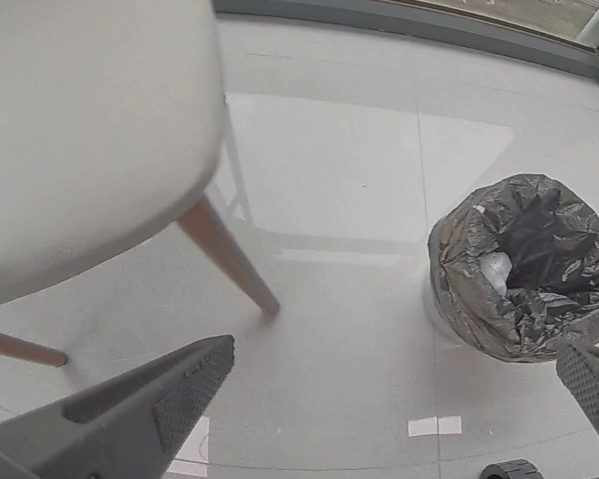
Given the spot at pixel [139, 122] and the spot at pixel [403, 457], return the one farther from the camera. The spot at pixel [403, 457].
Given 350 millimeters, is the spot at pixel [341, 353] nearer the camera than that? No.
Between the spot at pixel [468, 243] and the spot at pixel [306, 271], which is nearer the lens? The spot at pixel [468, 243].
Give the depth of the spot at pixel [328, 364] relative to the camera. 542 millimeters.
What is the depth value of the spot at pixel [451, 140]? 654 millimeters.
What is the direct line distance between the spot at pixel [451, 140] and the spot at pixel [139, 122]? 655 millimeters.
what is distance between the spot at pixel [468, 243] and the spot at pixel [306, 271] 292 millimeters.
